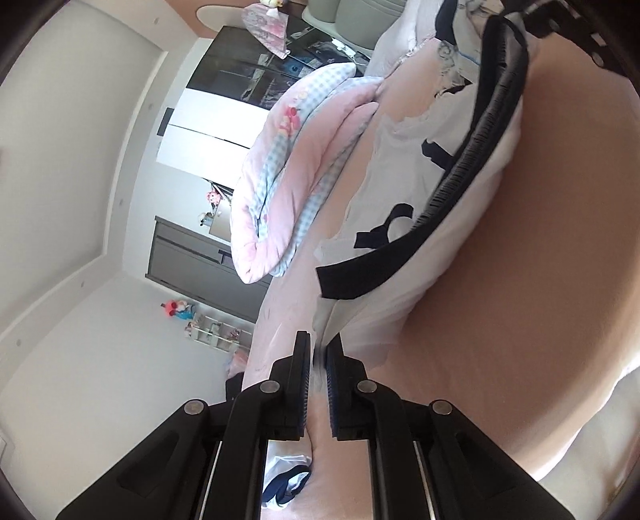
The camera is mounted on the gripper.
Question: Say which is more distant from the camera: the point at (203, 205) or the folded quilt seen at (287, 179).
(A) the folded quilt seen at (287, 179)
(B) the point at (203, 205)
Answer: (B)

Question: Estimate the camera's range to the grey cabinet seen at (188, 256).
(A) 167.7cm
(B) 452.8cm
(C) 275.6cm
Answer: (C)

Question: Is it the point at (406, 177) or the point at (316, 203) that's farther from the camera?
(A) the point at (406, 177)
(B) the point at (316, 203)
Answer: (B)

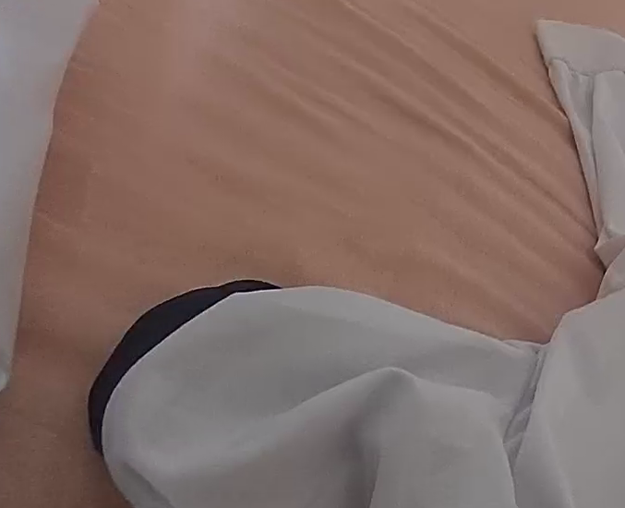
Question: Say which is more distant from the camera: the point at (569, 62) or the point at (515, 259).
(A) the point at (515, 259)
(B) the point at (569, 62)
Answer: (B)

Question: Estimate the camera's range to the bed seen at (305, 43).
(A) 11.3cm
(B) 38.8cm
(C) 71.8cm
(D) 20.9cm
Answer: (D)

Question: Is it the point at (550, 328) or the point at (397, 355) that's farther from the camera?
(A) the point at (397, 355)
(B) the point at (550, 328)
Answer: (B)

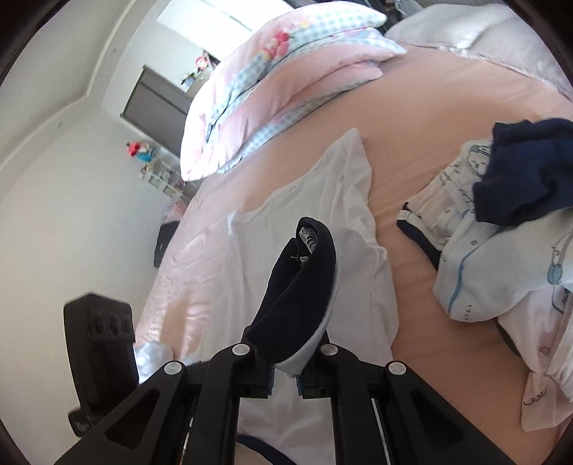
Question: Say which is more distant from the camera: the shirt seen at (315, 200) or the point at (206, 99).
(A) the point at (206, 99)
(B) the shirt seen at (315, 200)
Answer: (A)

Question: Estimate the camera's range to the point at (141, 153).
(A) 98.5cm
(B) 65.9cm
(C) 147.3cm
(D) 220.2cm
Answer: (D)

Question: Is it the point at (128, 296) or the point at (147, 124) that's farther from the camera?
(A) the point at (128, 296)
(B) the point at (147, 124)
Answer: (B)

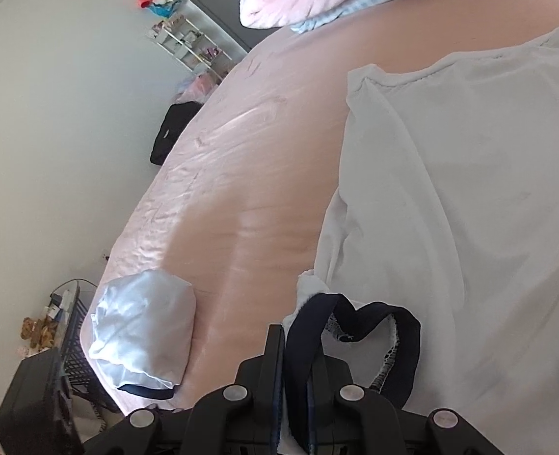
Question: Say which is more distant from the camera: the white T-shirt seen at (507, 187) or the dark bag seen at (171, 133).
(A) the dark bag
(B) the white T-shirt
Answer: (A)

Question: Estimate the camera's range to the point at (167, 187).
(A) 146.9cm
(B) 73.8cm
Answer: (B)

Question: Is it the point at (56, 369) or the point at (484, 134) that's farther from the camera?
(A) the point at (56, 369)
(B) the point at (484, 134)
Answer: (B)

